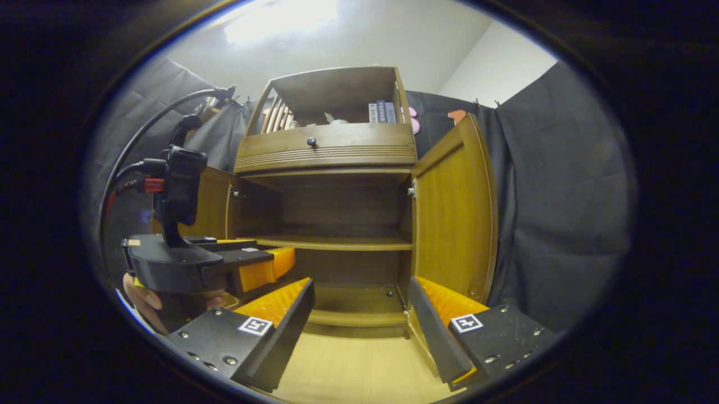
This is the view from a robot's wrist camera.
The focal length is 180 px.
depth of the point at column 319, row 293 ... 0.70 m
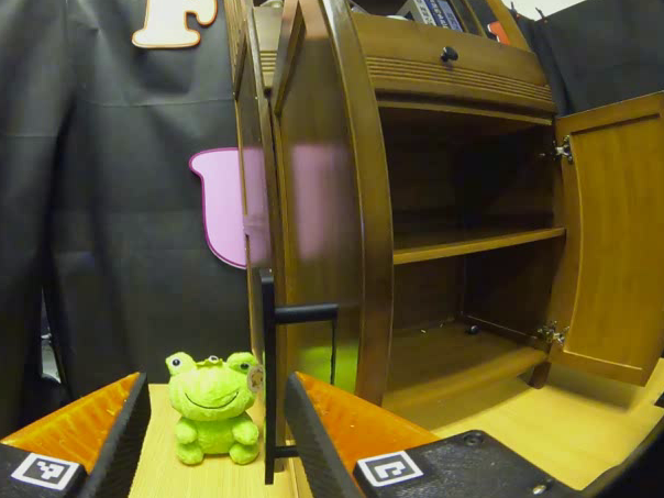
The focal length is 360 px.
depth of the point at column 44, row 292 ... 0.51 m
